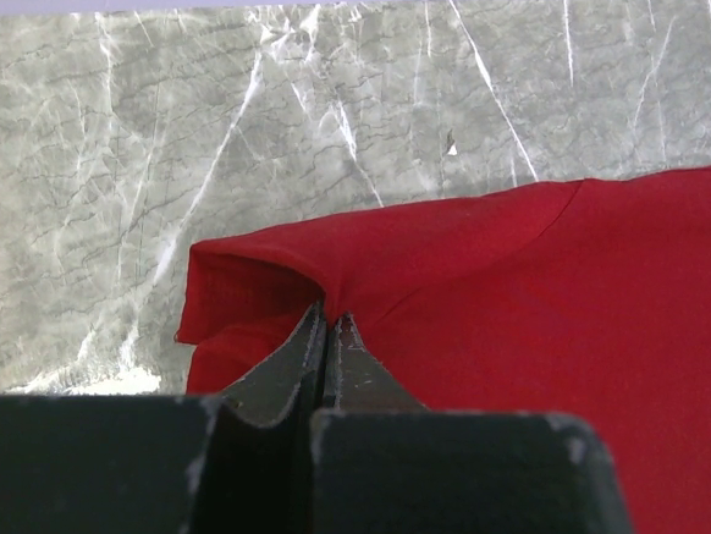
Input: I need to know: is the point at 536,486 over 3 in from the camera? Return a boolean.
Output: False
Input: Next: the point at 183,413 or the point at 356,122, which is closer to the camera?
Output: The point at 183,413.
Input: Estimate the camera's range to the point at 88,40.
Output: 8.3 in.
